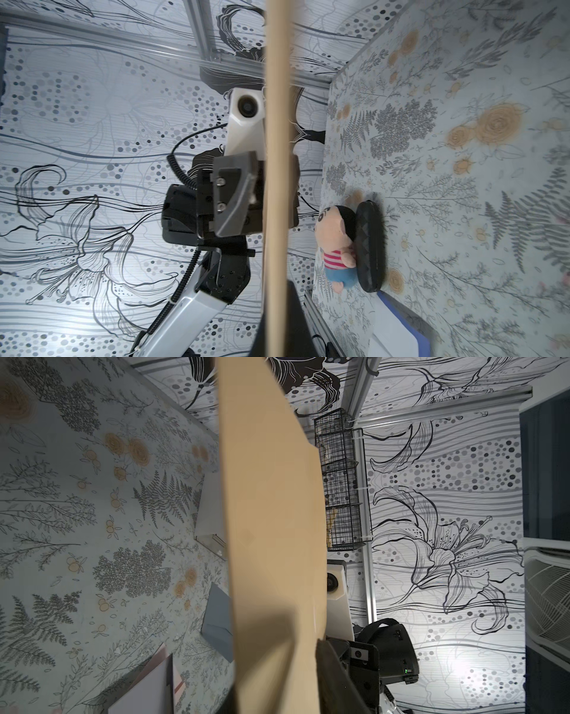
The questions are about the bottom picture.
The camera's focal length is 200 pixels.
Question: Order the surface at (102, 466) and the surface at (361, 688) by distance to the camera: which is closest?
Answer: The surface at (361, 688)

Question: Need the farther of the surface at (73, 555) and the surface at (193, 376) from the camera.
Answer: The surface at (193, 376)

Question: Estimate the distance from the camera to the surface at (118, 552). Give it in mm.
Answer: 284 millimetres

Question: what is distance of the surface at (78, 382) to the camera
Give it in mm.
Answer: 253 millimetres

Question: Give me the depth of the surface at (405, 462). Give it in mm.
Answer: 674 millimetres

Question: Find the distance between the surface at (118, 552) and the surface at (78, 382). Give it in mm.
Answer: 207 millimetres

